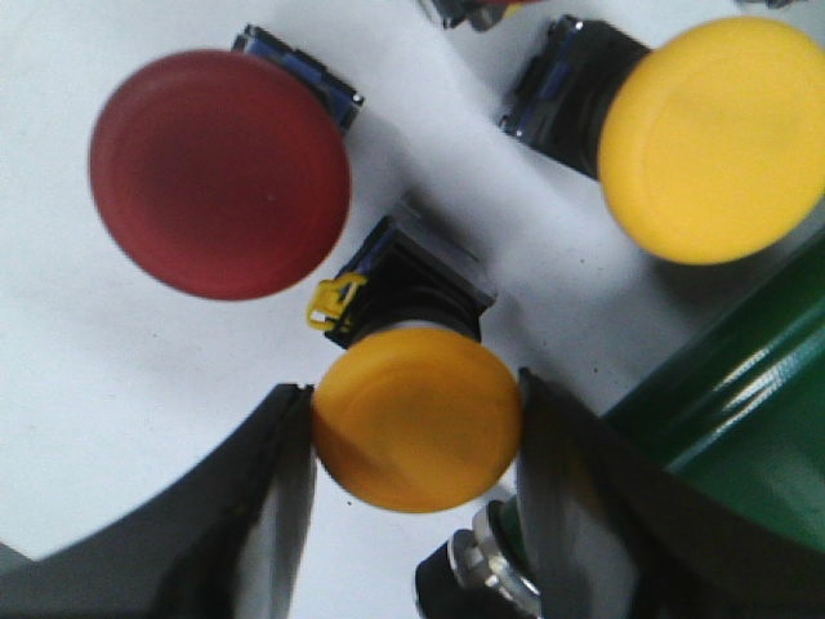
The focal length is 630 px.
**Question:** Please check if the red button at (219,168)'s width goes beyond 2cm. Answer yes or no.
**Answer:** yes

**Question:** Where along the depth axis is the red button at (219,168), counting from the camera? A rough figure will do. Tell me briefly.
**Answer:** In this image, the depth of the red button at (219,168) is roughly 9cm.

